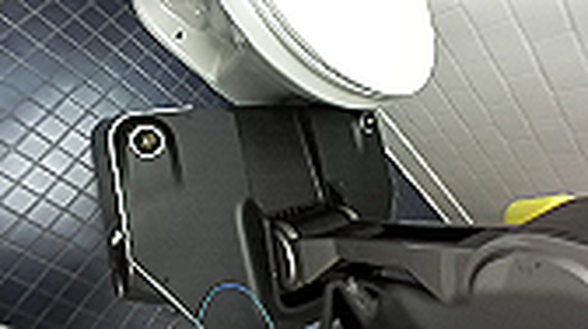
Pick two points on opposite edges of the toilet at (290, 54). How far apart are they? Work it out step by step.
Real size ≈ 64.2 cm
Edge pixels: (176, 54), (432, 54)
Size in the image = 432 - 176 = 256 px
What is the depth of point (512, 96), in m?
0.834
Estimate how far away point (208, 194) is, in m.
0.572
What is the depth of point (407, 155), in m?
1.273
